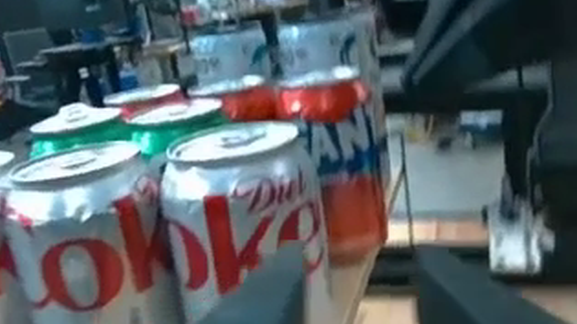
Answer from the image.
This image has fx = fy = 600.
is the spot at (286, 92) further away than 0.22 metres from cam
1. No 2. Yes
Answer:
2.
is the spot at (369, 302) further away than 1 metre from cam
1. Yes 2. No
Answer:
2.
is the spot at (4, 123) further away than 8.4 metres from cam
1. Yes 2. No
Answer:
2.
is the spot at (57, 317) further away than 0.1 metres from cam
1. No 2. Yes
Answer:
2.
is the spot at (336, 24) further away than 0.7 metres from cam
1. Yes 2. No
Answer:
2.
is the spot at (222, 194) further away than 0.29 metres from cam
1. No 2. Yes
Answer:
1.
